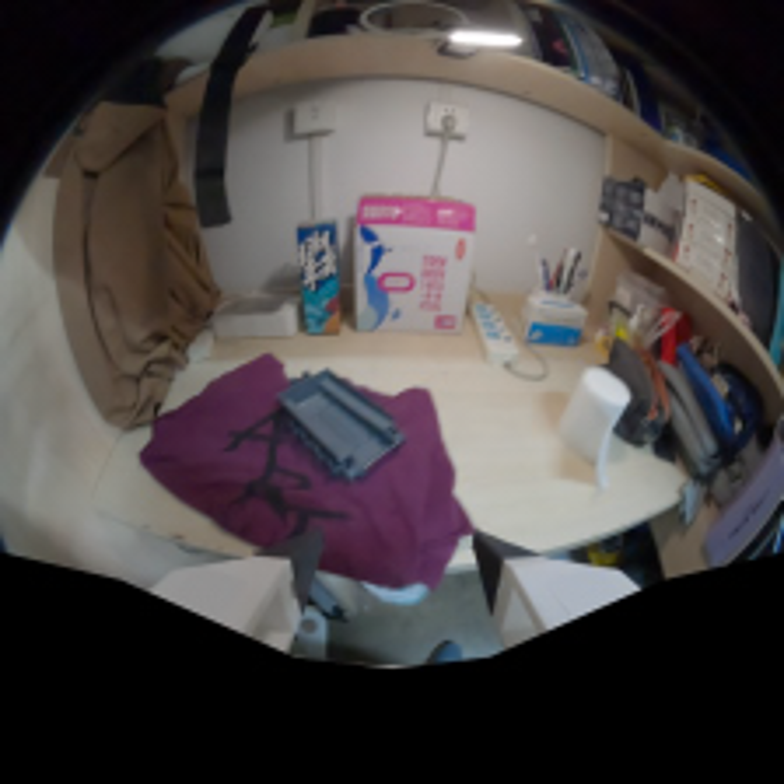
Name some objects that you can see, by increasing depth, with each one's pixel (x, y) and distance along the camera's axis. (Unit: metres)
1. white paper roll: [600, 400], 0.338 m
2. purple t-shirt: [229, 453], 0.368 m
3. dark blue plastic tray: [348, 432], 0.397 m
4. white box: [411, 253], 0.516 m
5. white power strip: [498, 344], 0.553 m
6. white box: [264, 313], 0.576 m
7. white box: [558, 320], 0.583 m

